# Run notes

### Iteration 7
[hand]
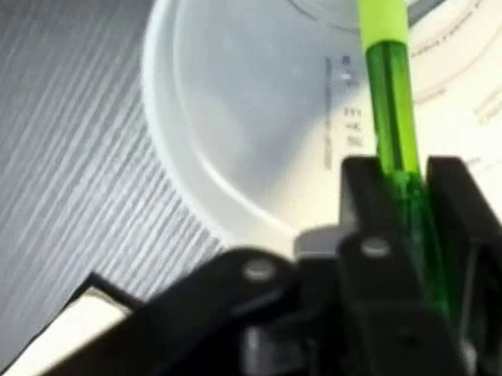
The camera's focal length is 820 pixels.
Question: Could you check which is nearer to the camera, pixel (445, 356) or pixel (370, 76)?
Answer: pixel (445, 356)

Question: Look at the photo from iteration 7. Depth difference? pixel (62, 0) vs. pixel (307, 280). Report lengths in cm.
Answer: 12.9

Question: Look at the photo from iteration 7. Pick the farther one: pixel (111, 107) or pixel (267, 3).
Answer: pixel (111, 107)


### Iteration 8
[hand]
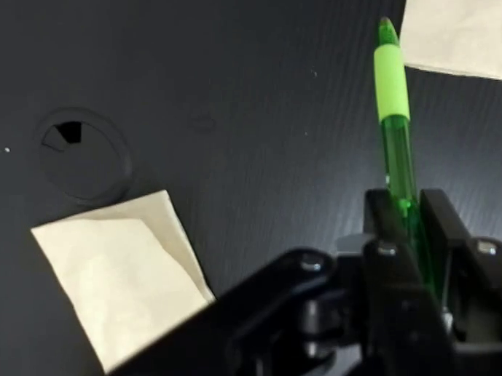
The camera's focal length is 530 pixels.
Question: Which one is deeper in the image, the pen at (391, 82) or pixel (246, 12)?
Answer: pixel (246, 12)

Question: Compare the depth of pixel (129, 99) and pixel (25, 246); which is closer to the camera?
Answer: pixel (129, 99)

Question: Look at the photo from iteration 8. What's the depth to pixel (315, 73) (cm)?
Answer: 30.5

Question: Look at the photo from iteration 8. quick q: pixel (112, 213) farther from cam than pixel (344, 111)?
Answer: yes

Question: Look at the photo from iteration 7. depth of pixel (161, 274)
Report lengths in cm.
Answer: 31.5

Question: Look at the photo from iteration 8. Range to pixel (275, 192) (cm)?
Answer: 34.3

